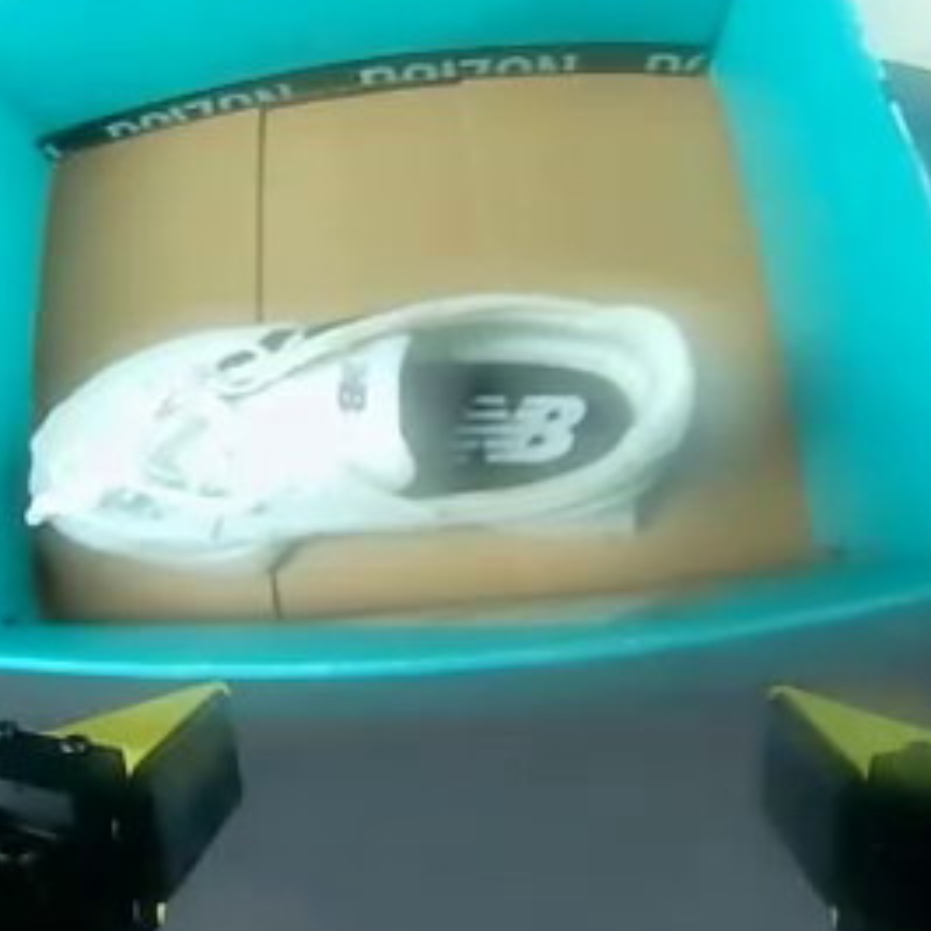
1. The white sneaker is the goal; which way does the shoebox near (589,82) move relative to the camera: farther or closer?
Closer
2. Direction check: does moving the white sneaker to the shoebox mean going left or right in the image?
Right
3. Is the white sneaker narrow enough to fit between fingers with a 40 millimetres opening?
No
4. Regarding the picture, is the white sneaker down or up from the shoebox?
Down
